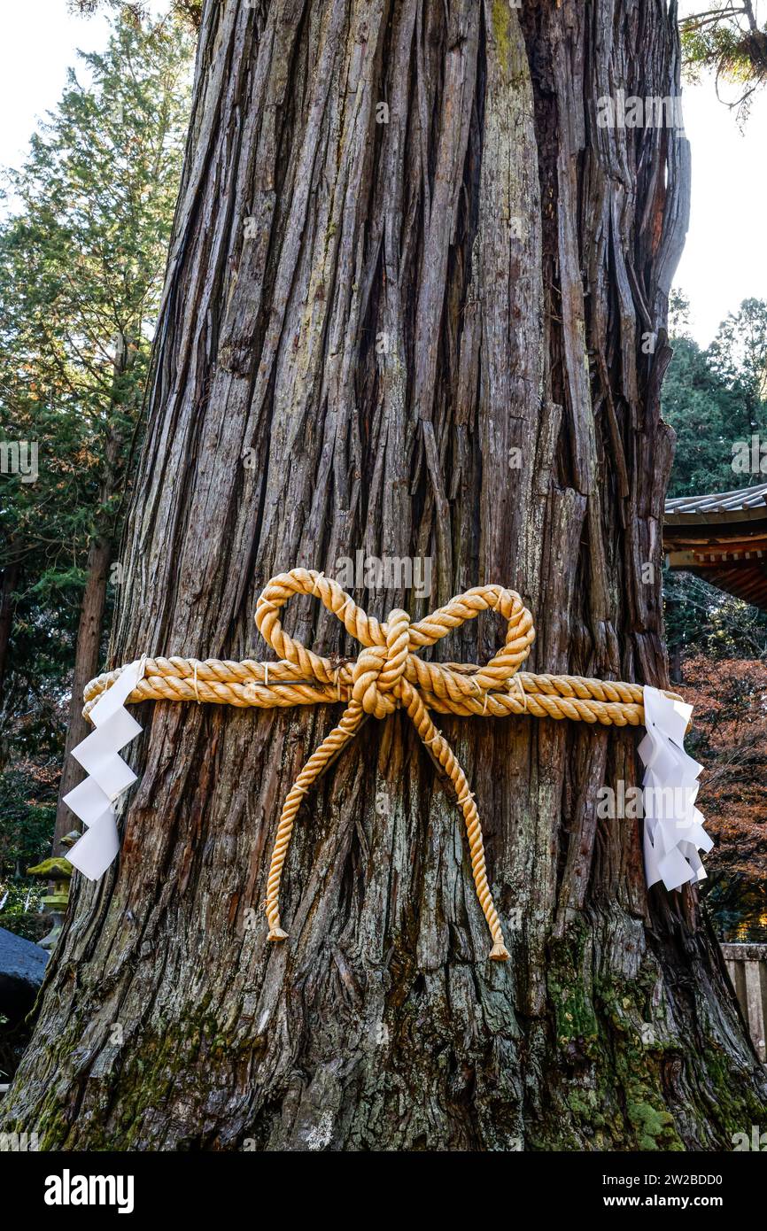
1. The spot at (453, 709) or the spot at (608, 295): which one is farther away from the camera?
The spot at (608, 295)
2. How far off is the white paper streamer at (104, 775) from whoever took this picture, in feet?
11.0 feet
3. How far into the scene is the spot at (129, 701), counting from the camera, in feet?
11.2 feet
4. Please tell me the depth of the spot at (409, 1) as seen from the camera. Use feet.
12.1 feet
